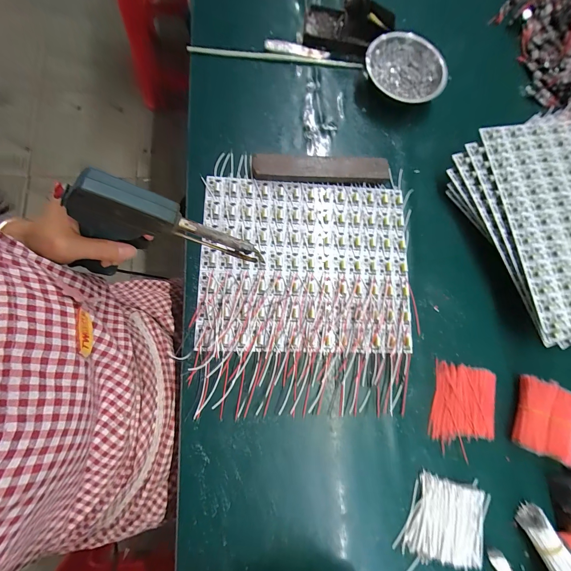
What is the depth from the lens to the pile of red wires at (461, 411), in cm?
37.0
